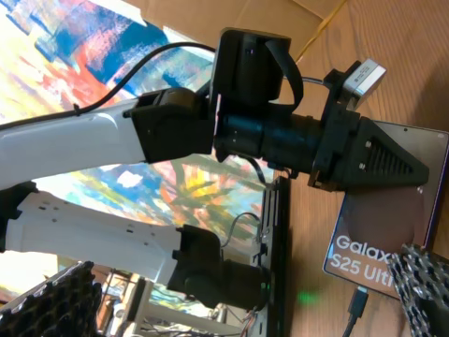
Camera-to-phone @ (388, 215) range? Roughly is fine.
271 millimetres
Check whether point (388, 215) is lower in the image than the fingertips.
no
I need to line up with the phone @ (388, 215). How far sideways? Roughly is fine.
139 millimetres to the right
